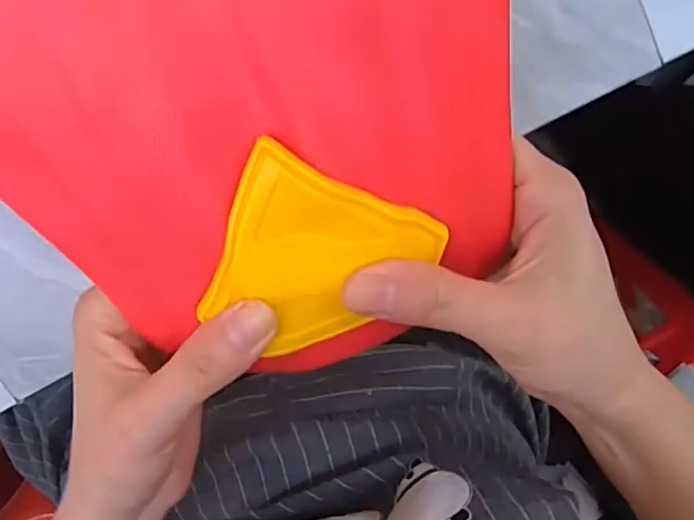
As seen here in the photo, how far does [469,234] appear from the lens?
223 millimetres

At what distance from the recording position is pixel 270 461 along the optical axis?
329mm

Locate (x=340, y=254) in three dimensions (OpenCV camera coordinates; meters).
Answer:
(-0.002, -0.002, 0.207)

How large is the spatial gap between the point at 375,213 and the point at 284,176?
3.1 cm

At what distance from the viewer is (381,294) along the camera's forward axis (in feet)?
0.670

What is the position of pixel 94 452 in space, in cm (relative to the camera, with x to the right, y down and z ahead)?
(-9.5, 7.3, 22.4)

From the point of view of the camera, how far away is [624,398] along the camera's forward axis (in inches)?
9.06

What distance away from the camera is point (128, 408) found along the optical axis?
208mm

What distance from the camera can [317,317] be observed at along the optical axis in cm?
21.7

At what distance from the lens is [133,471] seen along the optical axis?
0.212 meters

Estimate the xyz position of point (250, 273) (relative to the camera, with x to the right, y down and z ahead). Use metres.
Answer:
(-0.031, 0.004, 0.206)

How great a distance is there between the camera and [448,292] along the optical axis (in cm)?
20.5

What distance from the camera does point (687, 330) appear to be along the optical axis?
718 mm
